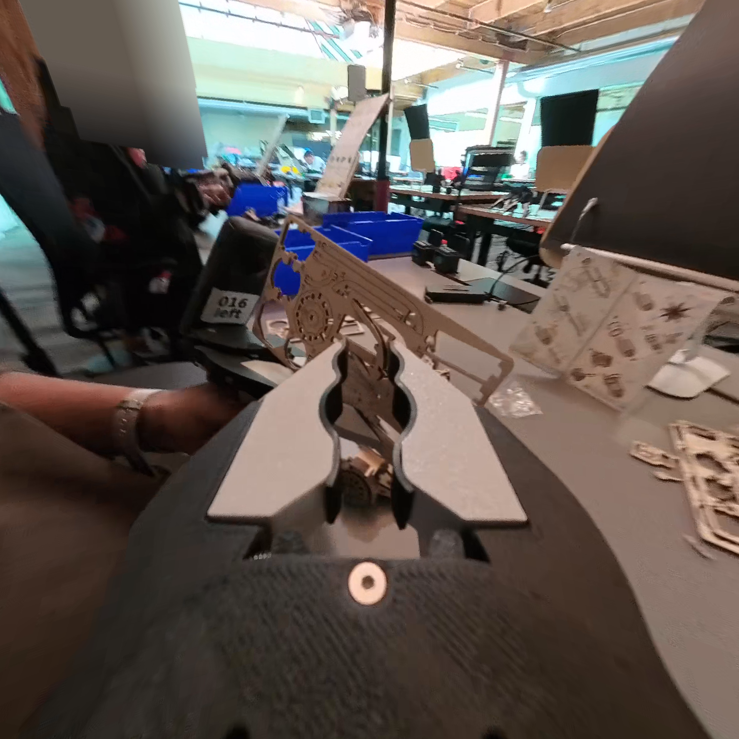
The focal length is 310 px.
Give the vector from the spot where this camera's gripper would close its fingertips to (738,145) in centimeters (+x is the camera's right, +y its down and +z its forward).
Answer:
(43.2, -24.8, 21.0)

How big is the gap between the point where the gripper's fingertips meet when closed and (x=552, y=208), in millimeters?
2614

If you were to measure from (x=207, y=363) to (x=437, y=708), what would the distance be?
0.197m

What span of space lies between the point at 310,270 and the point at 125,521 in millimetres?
222

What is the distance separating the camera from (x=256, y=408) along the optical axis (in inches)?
3.62

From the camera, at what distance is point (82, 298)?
1.090 metres

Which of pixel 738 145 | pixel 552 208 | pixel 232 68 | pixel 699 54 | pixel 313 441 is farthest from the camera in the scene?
pixel 232 68

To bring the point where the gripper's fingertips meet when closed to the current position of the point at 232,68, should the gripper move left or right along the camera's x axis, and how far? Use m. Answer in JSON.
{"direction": "left", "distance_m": 2.124}

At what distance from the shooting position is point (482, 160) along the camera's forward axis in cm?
207.1

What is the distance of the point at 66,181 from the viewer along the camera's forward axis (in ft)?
2.780

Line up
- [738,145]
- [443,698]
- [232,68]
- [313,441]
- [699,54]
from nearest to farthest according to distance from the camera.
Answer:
[443,698] → [313,441] → [738,145] → [699,54] → [232,68]

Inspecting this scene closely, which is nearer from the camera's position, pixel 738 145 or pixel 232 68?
pixel 738 145

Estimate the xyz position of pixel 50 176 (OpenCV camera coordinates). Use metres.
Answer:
(-1.121, -0.680, 1.090)

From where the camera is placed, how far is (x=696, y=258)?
0.374m

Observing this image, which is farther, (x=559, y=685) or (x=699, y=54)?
(x=699, y=54)

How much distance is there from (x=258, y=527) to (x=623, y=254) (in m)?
0.563

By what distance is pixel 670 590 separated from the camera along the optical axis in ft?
0.745

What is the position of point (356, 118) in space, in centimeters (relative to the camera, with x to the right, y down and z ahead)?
(-5.5, -106.4, 131.4)

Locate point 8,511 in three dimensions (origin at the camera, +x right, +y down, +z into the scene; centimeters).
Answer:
(-20.5, 8.1, 17.6)

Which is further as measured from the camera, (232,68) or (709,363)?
(232,68)

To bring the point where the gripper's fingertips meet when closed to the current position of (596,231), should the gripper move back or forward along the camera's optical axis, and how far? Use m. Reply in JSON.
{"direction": "forward", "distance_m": 0.311}

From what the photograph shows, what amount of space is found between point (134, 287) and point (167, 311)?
0.123m

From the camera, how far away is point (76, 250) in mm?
1031

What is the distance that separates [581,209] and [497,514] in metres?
0.589

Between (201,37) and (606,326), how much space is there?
694.7cm

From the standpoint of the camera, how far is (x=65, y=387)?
0.270 metres

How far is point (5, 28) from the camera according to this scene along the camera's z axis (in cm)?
111.4
